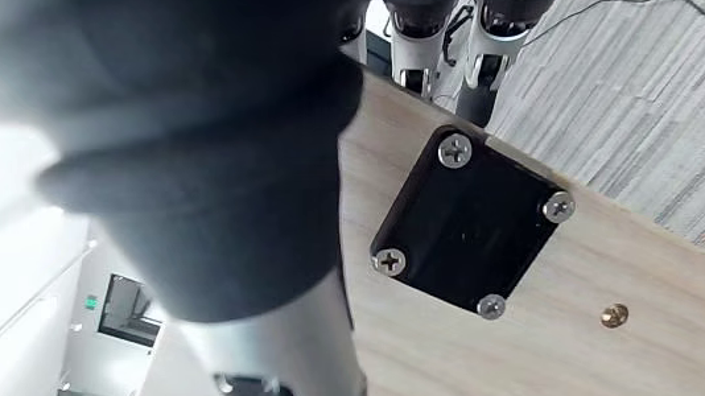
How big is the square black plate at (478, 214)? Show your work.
True span ≈ 4.6 cm
Edge pixels: (433, 295), (515, 151)
Span in the image = sqrt((515 - 433)^2 + (295 - 151)^2) = 166 px
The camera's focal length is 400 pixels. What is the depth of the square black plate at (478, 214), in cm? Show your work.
Depth = focal length * true span / span in the image = 400 * 4.6 / 166 = 11.1 cm
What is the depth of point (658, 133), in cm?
98.2
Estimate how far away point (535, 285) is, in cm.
12.2
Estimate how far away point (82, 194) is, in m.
0.046
